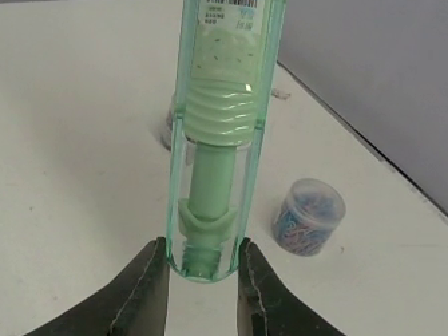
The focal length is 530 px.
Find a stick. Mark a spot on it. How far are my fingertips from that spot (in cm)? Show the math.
Where the fingertips would meet: at (202, 255), depth ≈ 14.9 cm
Stick: at (222, 95), depth ≈ 13.5 cm
Forward = object depth - fingertip depth = 13.5 - 14.9 = -1.4 cm
Right of the fingertips ≈ 0.6 cm
Down from the fingertips ≈ -4.2 cm
Distance = sqrt(forward^2 + right^2 + down^2) = sqrt((-1.4)^2 + 0.6^2 + (-4.2)^2) = 4.5 cm
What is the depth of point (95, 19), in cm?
71.3
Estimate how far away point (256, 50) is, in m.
0.13
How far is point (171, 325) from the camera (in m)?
0.43
